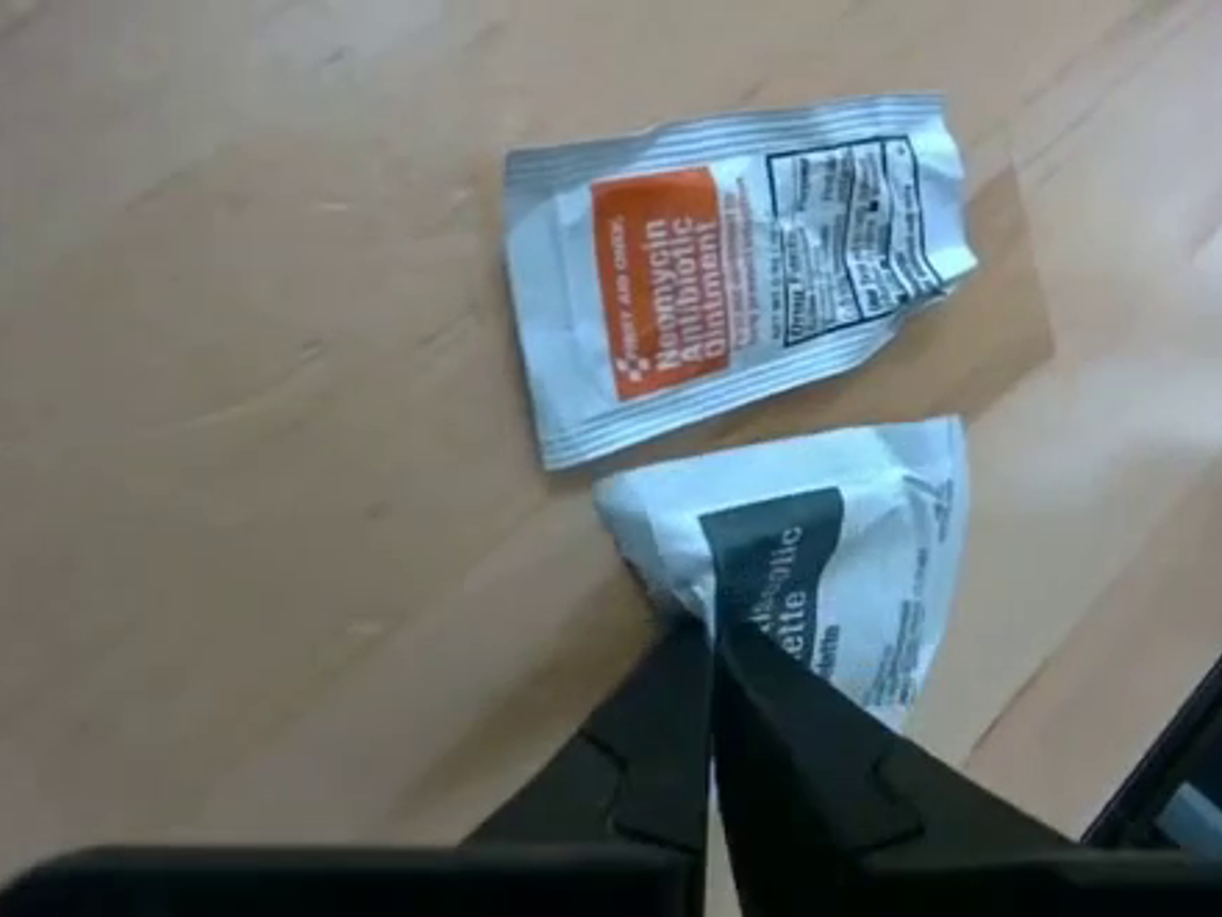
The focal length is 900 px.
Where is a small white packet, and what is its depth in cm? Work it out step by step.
Pixel: (734, 245)
Opposite edges: (717, 117), (765, 396)
Size in the image = √((765 - 717)² + (396 - 117)²) = 283 px
True size ≈ 3.0 cm
Depth = focal length × true size / size in the image = 900 × 3.0 / 283 = 9.5 cm
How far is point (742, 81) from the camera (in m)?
0.09
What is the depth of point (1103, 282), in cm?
13.6
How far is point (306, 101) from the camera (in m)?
0.07
